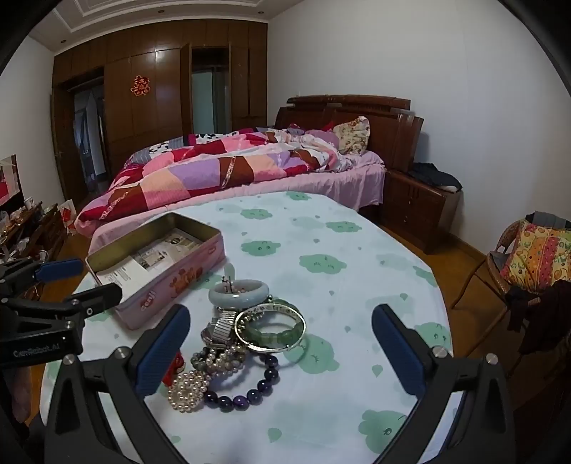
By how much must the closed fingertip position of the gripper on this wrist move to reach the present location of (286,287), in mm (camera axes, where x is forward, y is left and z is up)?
(164, -9, -23)

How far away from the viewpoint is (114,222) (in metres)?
0.775

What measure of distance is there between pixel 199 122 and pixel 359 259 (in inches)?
164.37

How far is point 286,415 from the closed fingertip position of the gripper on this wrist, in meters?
0.115

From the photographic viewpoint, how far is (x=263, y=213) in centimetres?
46.8

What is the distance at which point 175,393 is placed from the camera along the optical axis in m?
0.155

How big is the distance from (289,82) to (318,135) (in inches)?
69.95

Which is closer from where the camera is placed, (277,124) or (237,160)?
(237,160)

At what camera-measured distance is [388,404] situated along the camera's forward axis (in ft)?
0.462

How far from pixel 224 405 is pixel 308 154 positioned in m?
1.434

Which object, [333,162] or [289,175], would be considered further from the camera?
[333,162]

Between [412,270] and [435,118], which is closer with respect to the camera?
[412,270]

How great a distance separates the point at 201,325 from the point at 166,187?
2.817ft

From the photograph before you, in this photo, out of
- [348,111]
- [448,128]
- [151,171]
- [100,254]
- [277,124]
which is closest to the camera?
[100,254]

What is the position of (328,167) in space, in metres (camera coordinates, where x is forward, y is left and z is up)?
(1.335, -0.320, 0.490)

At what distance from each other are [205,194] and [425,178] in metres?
1.448

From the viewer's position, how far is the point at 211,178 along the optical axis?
993 millimetres

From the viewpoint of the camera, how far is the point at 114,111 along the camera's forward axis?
2030 millimetres

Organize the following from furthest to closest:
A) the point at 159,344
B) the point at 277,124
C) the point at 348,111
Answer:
the point at 277,124, the point at 348,111, the point at 159,344

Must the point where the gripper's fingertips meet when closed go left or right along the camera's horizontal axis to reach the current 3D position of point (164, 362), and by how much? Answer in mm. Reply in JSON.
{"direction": "left", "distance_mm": 48}

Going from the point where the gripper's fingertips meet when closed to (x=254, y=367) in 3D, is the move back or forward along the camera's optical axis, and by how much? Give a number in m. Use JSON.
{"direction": "forward", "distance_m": 0.065}

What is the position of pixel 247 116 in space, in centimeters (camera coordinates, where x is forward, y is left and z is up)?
(315.8, 52.1, 210.2)

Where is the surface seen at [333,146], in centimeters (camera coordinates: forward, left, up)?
(153.0, -42.4, 74.4)

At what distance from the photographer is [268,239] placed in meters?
0.392

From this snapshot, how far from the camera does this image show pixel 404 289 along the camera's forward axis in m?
0.266

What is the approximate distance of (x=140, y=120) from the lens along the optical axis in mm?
2346

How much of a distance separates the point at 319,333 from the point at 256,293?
8.5 cm
